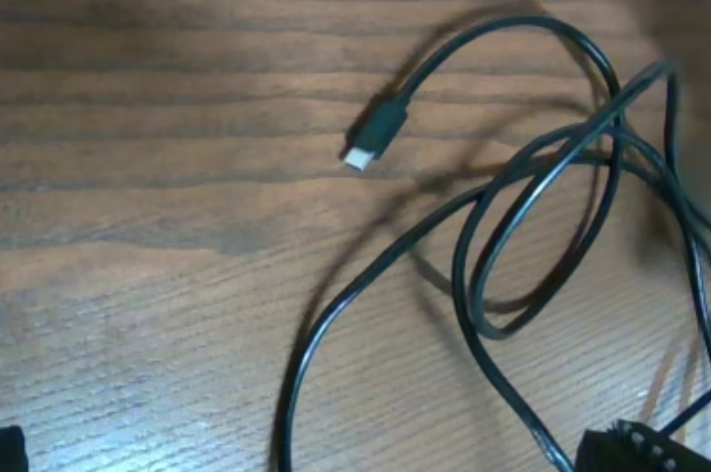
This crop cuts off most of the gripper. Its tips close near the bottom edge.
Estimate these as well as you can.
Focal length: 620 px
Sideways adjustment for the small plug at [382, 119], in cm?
2.7 cm right
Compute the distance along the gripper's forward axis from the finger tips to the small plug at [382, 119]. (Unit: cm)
~13.9 cm
